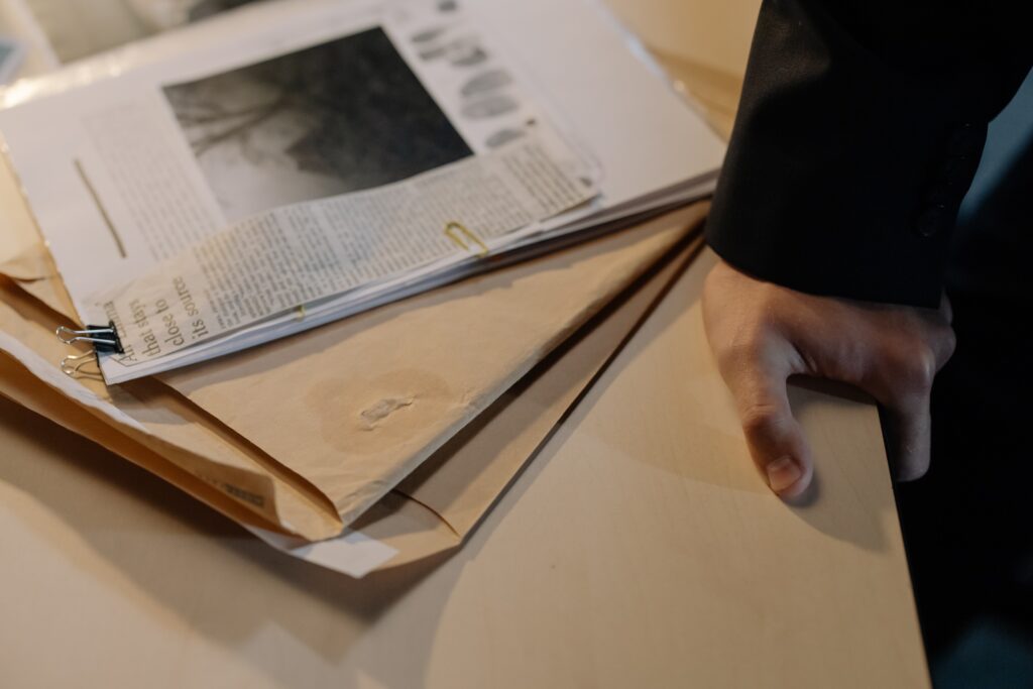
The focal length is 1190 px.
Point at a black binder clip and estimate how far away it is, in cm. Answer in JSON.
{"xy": [94, 338], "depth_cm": 51.3}
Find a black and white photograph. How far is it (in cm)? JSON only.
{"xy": [313, 125], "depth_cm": 61.7}
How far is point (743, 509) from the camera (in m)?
0.482
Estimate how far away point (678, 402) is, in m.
0.517
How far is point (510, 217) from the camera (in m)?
0.572
